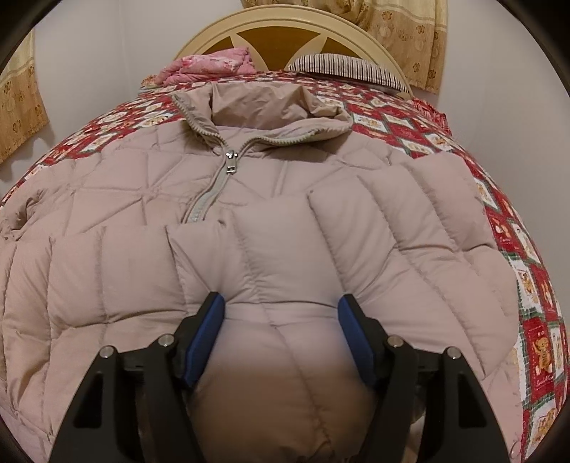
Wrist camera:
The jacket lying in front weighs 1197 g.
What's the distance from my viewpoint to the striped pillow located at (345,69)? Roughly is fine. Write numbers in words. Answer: thirty inches
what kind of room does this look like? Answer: It looks like a bedroom with curtains hanging by the pale walls.
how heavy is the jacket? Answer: The jacket weighs 1197 g.
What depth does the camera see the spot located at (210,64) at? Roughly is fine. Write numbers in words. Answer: thirty-two inches
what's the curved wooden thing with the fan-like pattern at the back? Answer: It's the headboard of a bed.
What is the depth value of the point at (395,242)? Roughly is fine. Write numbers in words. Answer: five inches
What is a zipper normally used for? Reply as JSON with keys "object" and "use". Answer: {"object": "zipper", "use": "fastening and unfastening the opening of a garment"}
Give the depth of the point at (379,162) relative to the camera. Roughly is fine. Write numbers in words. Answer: nine inches
